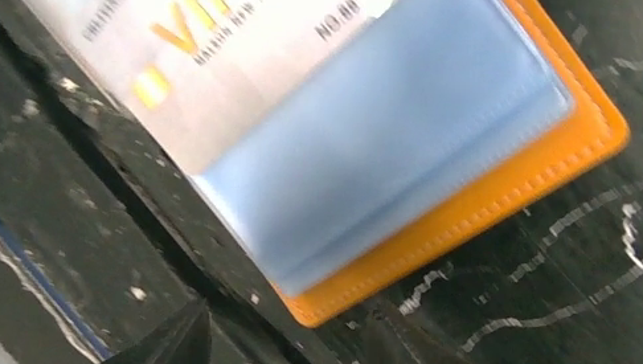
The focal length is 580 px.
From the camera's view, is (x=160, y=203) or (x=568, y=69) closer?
(x=568, y=69)

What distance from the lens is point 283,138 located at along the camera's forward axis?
146 millimetres

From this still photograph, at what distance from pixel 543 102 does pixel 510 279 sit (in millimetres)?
52

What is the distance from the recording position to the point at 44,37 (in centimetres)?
19.6

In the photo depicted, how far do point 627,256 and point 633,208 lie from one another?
0.040ft

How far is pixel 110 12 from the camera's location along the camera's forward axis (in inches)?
6.06

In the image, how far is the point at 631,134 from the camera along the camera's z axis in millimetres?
130

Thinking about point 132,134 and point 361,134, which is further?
point 132,134

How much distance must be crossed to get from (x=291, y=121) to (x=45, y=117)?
112 mm

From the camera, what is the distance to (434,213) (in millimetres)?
139

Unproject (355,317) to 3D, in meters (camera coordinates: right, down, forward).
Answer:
(0.010, 0.042, 0.175)

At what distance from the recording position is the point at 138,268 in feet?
0.69

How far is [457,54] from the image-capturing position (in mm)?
125

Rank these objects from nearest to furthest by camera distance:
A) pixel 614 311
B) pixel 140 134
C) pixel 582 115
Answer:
pixel 582 115 < pixel 614 311 < pixel 140 134

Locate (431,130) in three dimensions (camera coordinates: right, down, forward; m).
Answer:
(0.024, -0.011, 0.131)

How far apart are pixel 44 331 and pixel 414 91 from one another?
0.20 metres

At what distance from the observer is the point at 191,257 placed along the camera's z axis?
0.671ft

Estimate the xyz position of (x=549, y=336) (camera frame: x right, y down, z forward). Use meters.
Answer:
(0.061, 0.041, 0.152)

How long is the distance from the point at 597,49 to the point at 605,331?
0.07 m

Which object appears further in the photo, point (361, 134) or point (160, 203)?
point (160, 203)

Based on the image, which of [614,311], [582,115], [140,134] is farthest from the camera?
[140,134]

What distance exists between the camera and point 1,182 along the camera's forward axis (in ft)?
0.73

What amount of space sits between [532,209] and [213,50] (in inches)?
3.48
